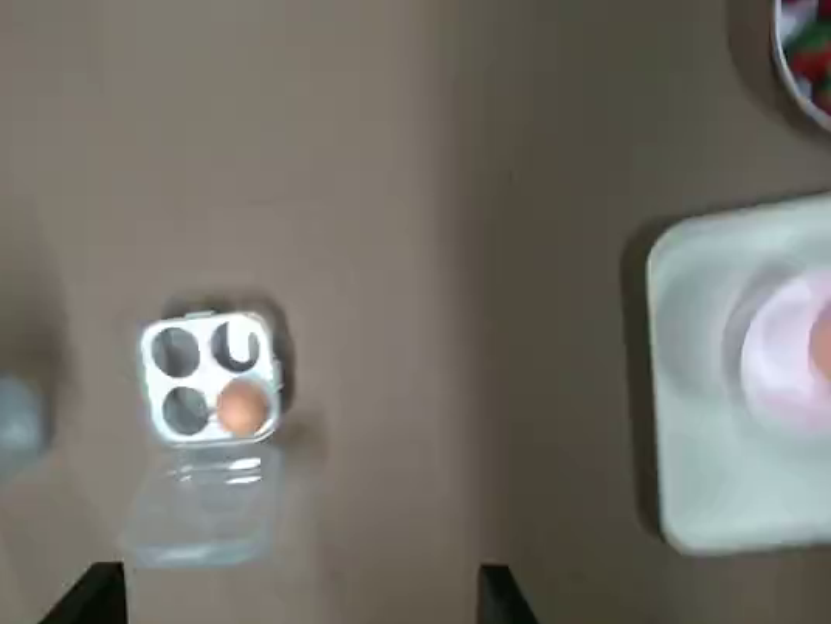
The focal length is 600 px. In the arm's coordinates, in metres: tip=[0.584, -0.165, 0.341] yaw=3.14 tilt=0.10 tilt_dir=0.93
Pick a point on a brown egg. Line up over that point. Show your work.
Brown egg: pixel (244, 404)
Where the gripper would land: (357, 356)
Gap right in the image ≈ -0.082 m
Gap up in the image ≈ -0.027 m
Image right, in the arm's axes = (cos(yaw), sin(yaw)) = (cos(3.14), sin(3.14)) = (-1.000, 0.002)
Image up, in the arm's axes = (-sin(yaw), cos(yaw)) = (-0.002, -1.000)
Move = gap right × image right + gap up × image up = -0.082 × (-1.000, 0.002) + (-0.027) × (-0.002, -1.000) = (0.082, 0.027) m
Target = tip + move = (0.584, -0.165) + (0.082, 0.027) = (0.666, -0.138) m
Length of the move = √(0.082² + 0.027²) = 0.086 m
Lined up before moving (within 0.02 m)? 0.086 ≥ 0.02, so no
